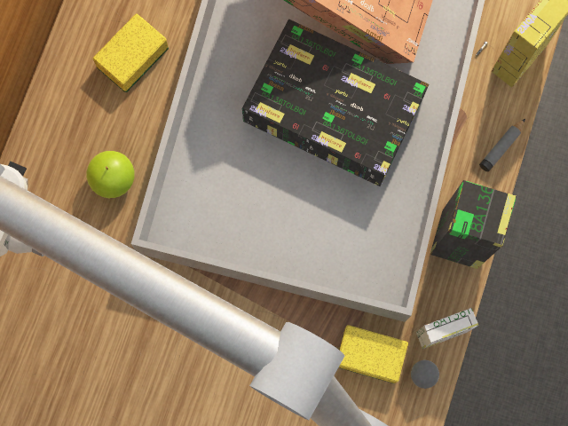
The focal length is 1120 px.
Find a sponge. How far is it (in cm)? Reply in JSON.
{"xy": [130, 52], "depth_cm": 165.2}
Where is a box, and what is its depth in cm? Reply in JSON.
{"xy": [473, 224], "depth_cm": 145.3}
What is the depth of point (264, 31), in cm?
170.0
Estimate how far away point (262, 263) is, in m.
1.625
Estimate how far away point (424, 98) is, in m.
1.681
